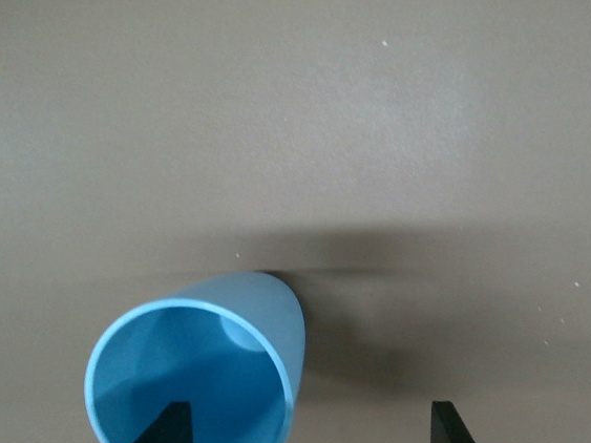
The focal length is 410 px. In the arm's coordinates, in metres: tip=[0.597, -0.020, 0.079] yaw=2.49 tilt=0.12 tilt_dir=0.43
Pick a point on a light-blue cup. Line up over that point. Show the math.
Light-blue cup: at (216, 345)
Where the gripper would land: (329, 330)
Gap right in the picture ≈ -0.067 m
Gap up in the picture ≈ -0.006 m
Picture right, in the arm's axes = (cos(yaw), sin(yaw)) = (cos(2.49), sin(2.49)) = (-0.795, 0.606)
Picture up, in the arm's axes = (-sin(yaw), cos(yaw)) = (-0.606, -0.795)
Move = gap right × picture right + gap up × picture up = -0.067 × (-0.795, 0.606) + (-0.006) × (-0.606, -0.795) = (0.057, -0.036) m
Target = tip + move = (0.597, -0.020) + (0.057, -0.036) = (0.654, -0.056) m
Length of the move = √(0.057² + (-0.036)²) = 0.067 m
Lined up before the move (within 0.02 m)? 0.067 ≥ 0.02, so no
